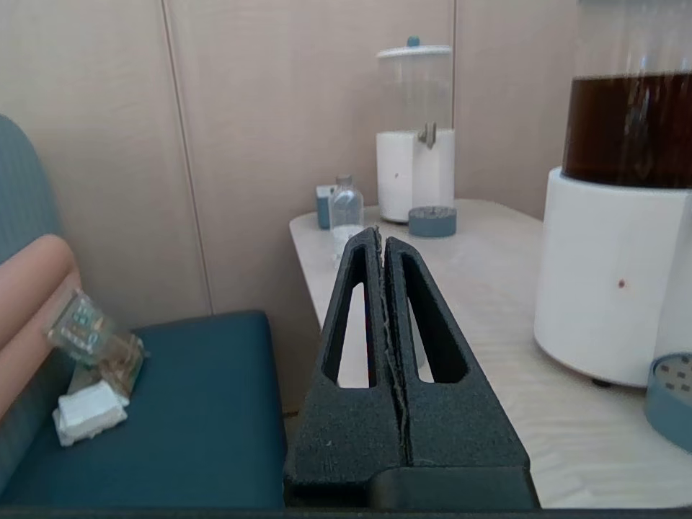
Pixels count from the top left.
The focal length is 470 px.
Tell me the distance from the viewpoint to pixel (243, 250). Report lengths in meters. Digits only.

1.489

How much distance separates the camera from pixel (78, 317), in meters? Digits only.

1.065

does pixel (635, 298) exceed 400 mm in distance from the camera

yes

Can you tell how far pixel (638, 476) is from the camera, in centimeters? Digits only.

43.1

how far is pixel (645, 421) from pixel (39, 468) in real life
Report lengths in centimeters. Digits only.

100.9

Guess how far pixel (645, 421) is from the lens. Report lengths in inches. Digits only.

19.7

